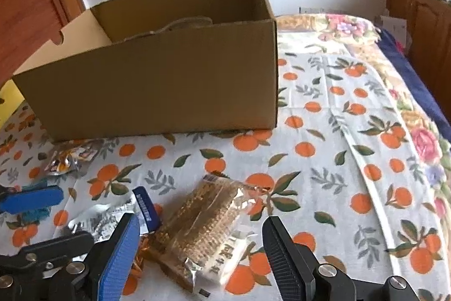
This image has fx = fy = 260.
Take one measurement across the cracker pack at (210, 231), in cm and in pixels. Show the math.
Physical span ≈ 6.2 cm
Endpoints: (175, 211), (245, 251)
Apparent span = √((245 - 175)² + (251 - 211)²) = 81 px
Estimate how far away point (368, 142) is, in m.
0.229
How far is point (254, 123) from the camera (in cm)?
26.2
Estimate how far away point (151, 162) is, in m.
0.268
